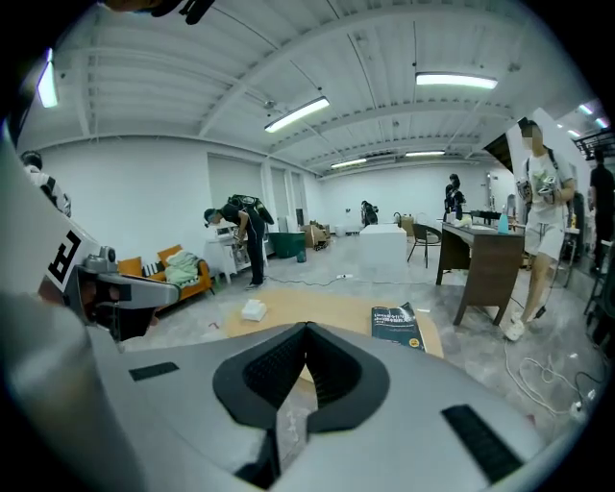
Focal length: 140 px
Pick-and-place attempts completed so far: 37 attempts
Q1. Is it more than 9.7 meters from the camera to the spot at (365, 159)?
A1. nope

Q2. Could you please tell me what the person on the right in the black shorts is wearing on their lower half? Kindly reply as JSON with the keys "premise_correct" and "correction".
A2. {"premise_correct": false, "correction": "The person on the right by the desk is wearing white shorts, not black ones."}

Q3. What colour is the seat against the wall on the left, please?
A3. Orange

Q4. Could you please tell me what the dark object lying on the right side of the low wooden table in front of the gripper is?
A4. It is a book with a dark cover.

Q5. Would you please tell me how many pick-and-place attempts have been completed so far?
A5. So far, 37 attempts have been completed.

